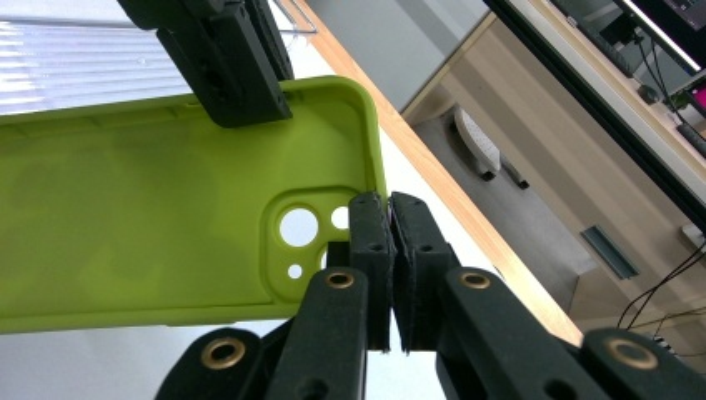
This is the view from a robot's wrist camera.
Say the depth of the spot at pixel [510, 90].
1332 mm

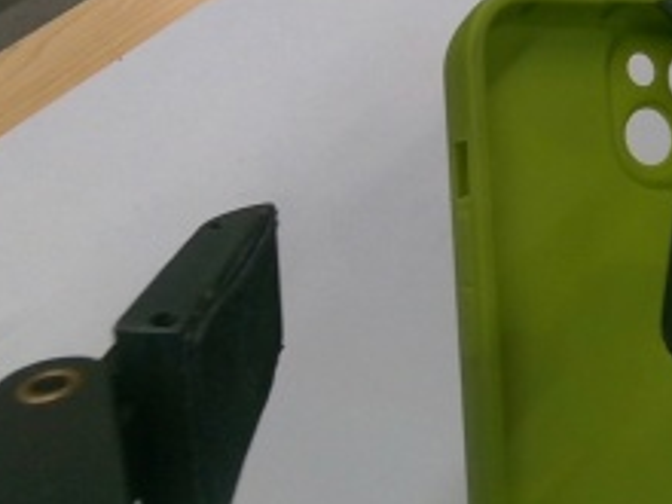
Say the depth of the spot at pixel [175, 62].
372 mm

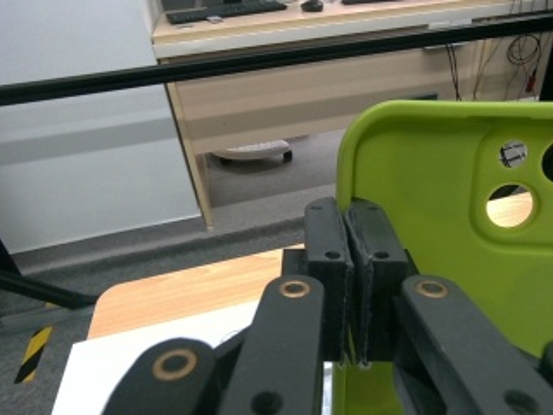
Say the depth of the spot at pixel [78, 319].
1324 mm

